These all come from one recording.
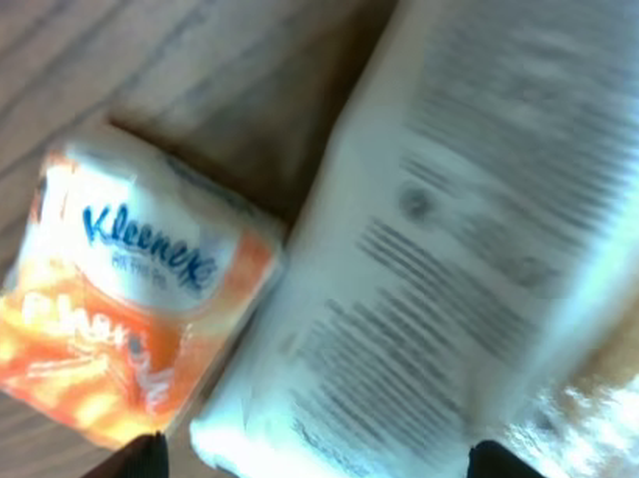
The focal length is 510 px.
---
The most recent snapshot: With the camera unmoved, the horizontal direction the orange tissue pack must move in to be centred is right.
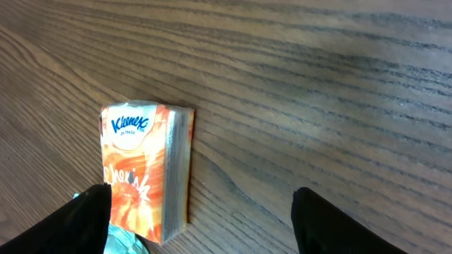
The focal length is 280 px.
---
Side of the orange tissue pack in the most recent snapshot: left.
